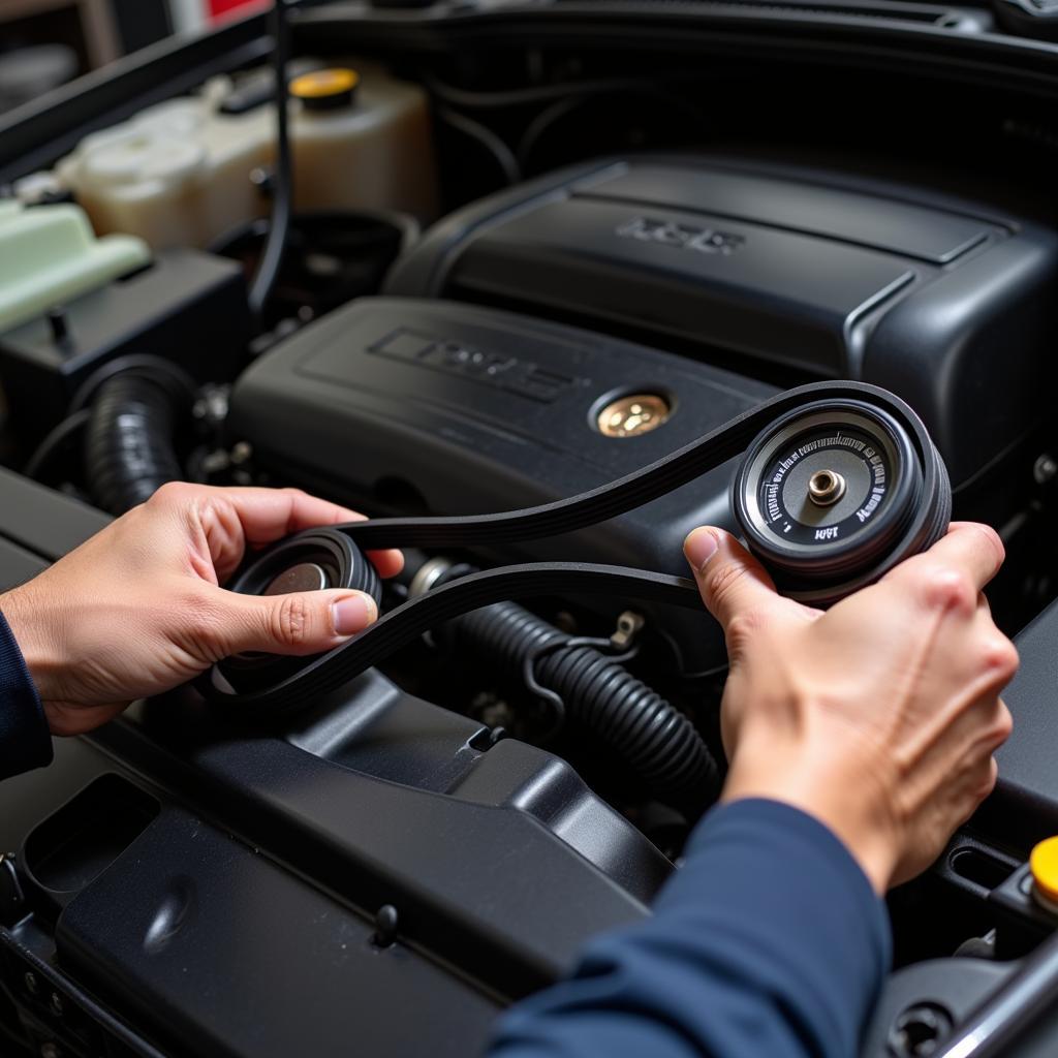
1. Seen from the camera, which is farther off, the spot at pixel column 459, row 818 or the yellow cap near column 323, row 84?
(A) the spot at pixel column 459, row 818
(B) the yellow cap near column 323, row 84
(B) the yellow cap near column 323, row 84
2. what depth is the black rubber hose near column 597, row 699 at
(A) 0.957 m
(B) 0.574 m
(A) 0.957 m
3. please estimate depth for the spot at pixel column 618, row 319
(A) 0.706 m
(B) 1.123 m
(B) 1.123 m
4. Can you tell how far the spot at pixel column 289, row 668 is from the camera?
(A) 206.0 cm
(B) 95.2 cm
(B) 95.2 cm
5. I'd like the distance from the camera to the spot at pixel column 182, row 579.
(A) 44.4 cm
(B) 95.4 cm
(B) 95.4 cm
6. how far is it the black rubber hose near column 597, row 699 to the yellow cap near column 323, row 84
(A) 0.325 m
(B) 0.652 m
(B) 0.652 m
